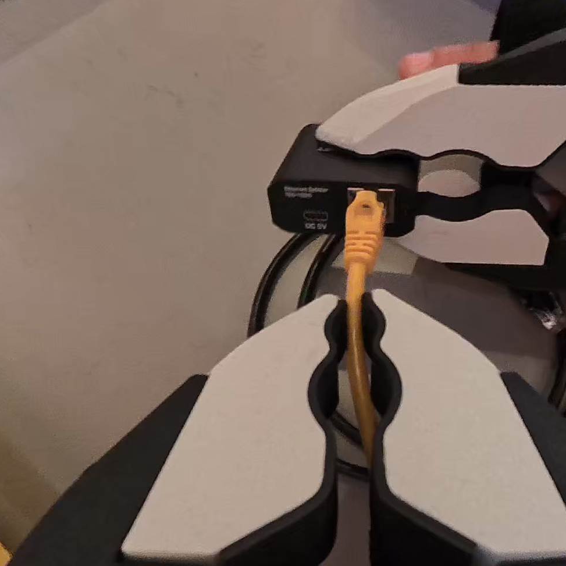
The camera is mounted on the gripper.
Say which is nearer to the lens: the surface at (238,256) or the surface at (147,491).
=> The surface at (147,491) is nearer the lens.
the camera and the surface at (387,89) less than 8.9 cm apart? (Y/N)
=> N
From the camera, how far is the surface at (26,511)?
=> Roughly 22.4 cm from the viewpoint.
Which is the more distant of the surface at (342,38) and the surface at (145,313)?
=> The surface at (342,38), by depth.
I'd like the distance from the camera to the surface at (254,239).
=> I'd say 27.0 cm.
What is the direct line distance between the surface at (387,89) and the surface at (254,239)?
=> Around 12.3 cm, point to point.
